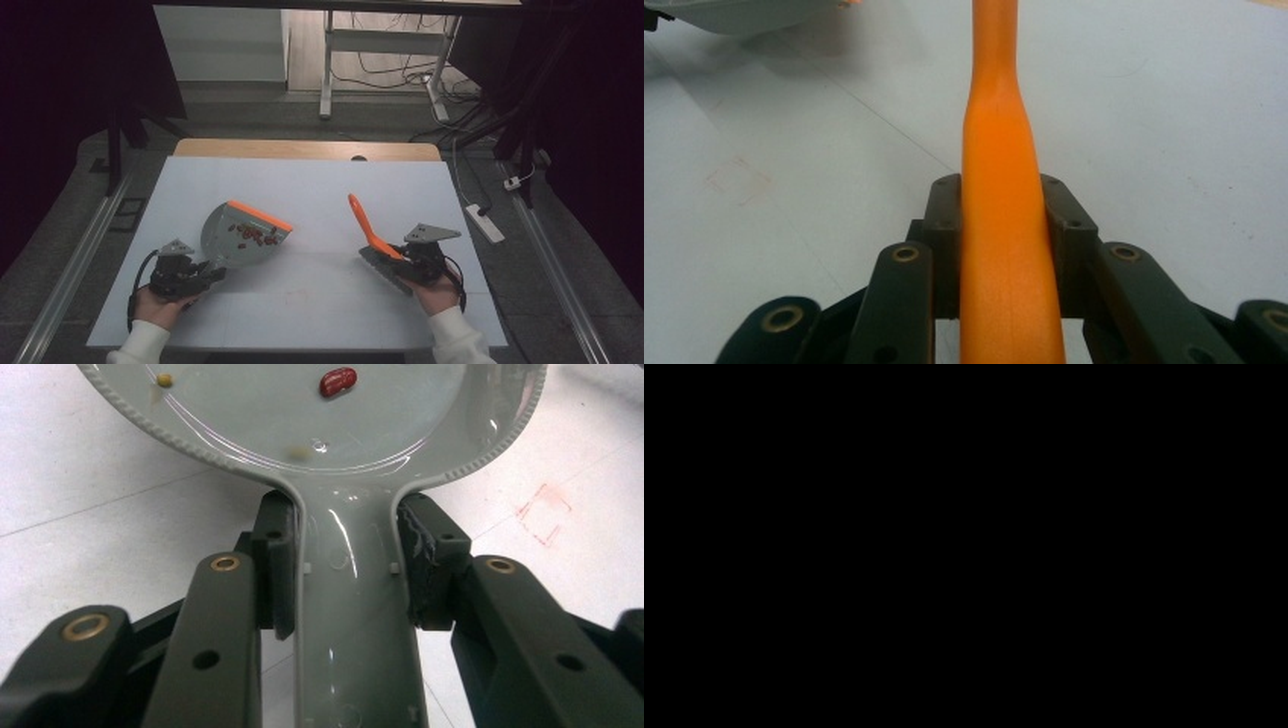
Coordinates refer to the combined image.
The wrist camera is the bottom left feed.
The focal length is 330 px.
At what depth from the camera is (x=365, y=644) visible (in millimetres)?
80

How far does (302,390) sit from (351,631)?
0.093 meters

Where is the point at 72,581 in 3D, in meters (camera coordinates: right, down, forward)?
(-0.094, 0.013, 0.123)

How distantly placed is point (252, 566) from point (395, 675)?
41 millimetres

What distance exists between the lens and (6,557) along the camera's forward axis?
12.0cm

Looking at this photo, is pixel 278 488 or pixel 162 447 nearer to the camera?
pixel 278 488

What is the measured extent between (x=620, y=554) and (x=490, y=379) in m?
0.168

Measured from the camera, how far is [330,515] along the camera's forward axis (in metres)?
0.095

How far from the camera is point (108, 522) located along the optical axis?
0.134 meters

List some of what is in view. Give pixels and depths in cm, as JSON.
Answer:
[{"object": "grey handle", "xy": [345, 592], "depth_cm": 8.5}]

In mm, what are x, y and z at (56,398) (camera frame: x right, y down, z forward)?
(-120, -67, 148)

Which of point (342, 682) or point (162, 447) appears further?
point (162, 447)

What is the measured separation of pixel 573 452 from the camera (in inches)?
9.27

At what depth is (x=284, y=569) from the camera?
0.077 meters

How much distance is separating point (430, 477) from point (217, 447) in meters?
0.070

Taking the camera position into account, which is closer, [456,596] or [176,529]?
[456,596]

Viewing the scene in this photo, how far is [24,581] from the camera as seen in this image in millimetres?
119

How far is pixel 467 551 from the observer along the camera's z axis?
75mm
